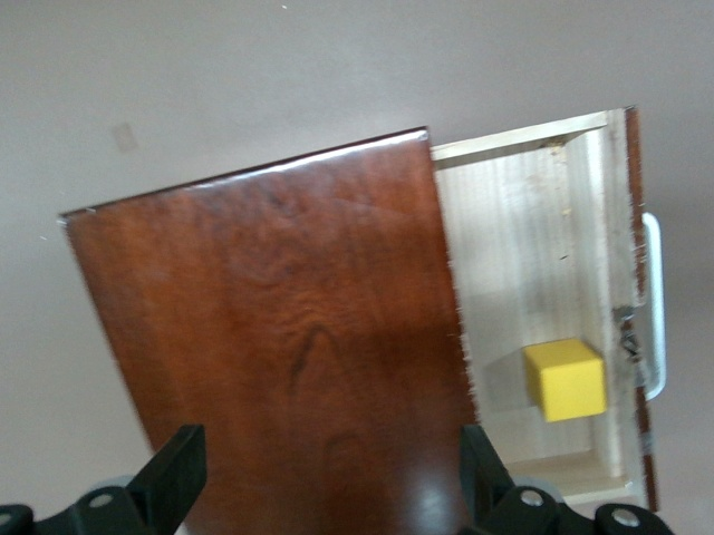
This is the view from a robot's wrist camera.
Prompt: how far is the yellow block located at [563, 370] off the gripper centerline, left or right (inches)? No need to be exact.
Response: I'd say 7in right.

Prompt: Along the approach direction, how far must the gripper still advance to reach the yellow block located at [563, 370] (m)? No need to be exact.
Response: Still 0.18m.

